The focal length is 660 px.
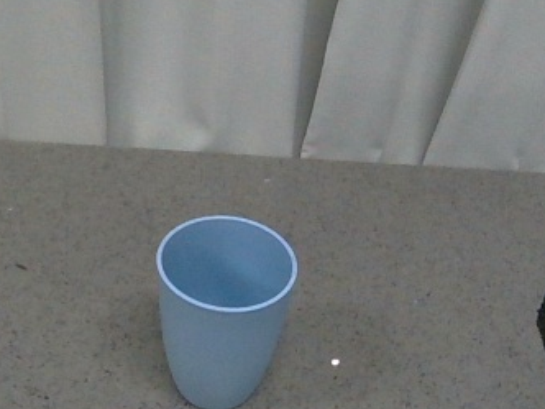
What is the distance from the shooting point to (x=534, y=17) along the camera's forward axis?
23.10 inches

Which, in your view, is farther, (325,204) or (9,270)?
(325,204)

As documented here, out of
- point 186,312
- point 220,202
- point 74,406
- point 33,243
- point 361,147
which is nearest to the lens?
point 186,312

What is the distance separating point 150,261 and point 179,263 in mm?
128

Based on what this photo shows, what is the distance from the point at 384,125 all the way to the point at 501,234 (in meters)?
0.147

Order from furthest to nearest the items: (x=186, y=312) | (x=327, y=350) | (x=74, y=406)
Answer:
1. (x=327, y=350)
2. (x=74, y=406)
3. (x=186, y=312)

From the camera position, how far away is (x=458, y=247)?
1.909 ft

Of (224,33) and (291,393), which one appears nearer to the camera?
(291,393)

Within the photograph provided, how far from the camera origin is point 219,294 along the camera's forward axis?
0.430 m

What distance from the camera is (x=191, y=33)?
1.943ft

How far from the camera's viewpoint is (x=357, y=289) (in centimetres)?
52.0

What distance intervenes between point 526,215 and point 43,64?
0.471m

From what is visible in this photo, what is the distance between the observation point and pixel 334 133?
0.651 m

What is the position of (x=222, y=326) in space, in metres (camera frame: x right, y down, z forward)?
(-0.027, 0.063, 0.344)

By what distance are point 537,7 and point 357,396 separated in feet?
1.216

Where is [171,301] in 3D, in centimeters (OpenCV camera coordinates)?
(-5.4, 5.2, 35.1)

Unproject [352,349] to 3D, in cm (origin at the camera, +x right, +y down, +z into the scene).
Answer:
(5.4, 10.0, 47.0)

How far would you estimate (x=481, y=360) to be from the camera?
1.566 feet

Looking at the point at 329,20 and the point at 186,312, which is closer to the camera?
the point at 186,312

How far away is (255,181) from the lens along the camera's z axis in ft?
2.040

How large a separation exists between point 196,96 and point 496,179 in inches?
12.20

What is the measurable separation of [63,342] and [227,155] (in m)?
0.277

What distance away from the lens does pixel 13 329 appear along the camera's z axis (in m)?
0.442
